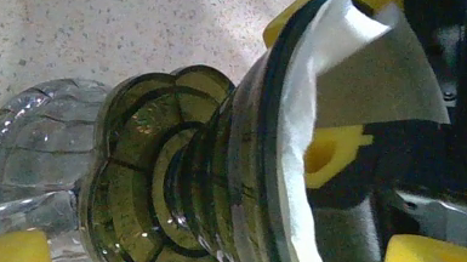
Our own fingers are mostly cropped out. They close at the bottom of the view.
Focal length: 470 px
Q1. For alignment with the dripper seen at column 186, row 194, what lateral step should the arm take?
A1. 1.0 cm left.

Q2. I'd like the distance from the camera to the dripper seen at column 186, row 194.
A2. About 15.3 cm.

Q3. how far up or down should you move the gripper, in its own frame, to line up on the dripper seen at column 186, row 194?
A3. 2.8 cm down.

